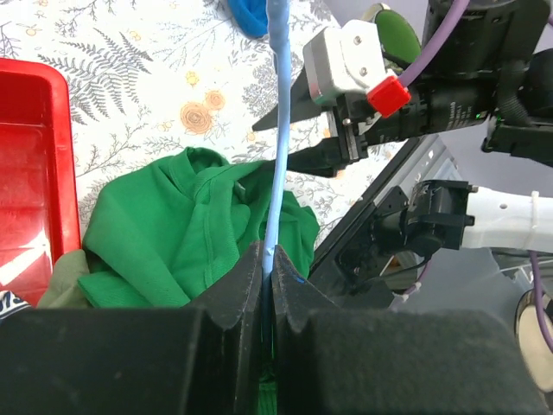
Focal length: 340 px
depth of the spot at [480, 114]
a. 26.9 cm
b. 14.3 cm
a.
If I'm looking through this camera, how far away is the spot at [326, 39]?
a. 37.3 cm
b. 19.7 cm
b.
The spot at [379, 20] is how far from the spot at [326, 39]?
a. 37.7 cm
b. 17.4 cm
a.
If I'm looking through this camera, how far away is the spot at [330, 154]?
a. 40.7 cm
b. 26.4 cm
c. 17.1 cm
b.
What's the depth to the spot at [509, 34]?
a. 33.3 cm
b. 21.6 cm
b.
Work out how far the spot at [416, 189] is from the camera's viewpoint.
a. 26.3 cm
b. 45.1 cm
b.
